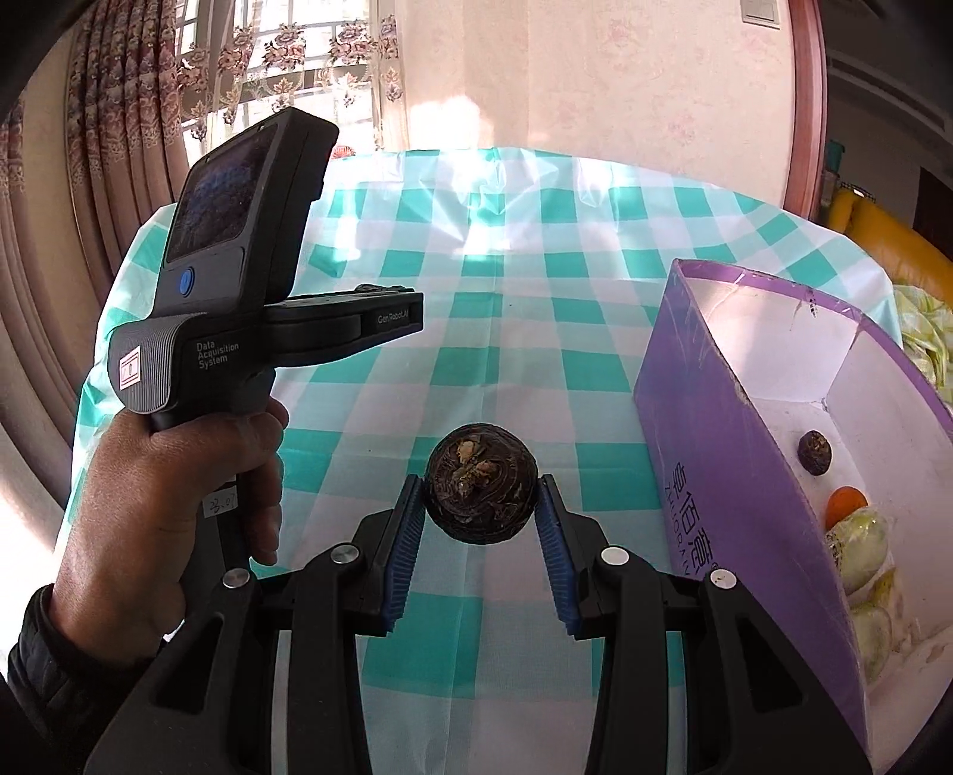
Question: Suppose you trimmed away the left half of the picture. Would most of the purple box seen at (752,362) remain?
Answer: yes

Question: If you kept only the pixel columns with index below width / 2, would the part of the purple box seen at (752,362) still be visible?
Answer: no

